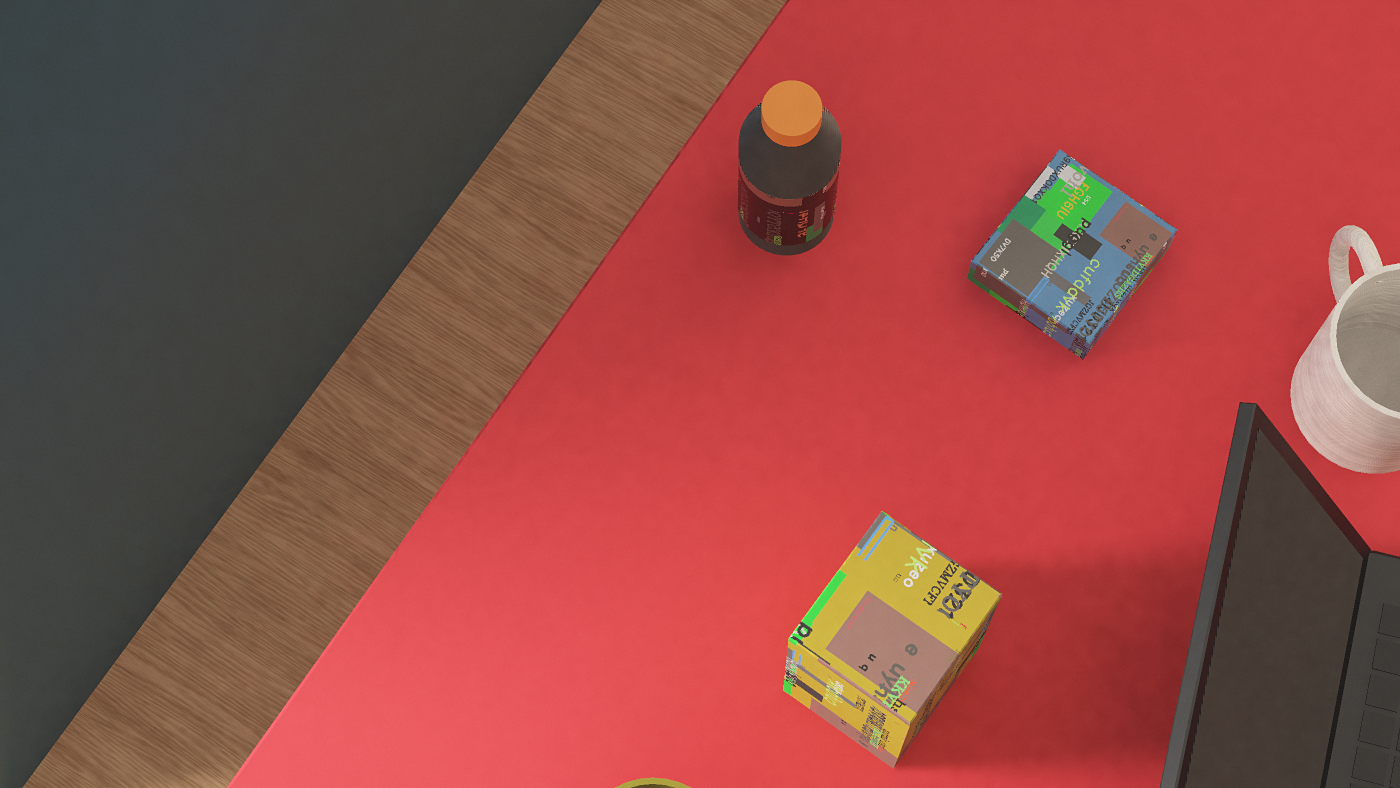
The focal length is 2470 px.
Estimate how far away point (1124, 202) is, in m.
1.314
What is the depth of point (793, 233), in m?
1.306
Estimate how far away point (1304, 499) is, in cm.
117.8
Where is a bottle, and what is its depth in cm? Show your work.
Location: (788, 170)
Opposite edges: (738, 164), (838, 171)
Size in the image = √((838 - 738)² + (171 - 164)²) = 100 px
Actual size ≈ 5.1 cm
Depth = focal length · actual size / size in the image = 2470 · 5.1 / 100 = 126.0 cm
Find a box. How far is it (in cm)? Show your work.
Location: (888, 638)
Opposite edges: (822, 592), (952, 684)
Size in the image = √((952 - 822)² + (684 - 592)²) = 159 px
Actual size ≈ 7.7 cm
Depth = focal length · actual size / size in the image = 2470 · 7.7 / 159 = 119.6 cm
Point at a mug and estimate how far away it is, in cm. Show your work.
Location: (1364, 358)
Opposite edges: (1345, 226), (1345, 467)
Size in the image = 467 - 226 = 241 px
Actual size ≈ 12.5 cm
Depth = focal length · actual size / size in the image = 2470 · 12.5 / 241 = 128.1 cm
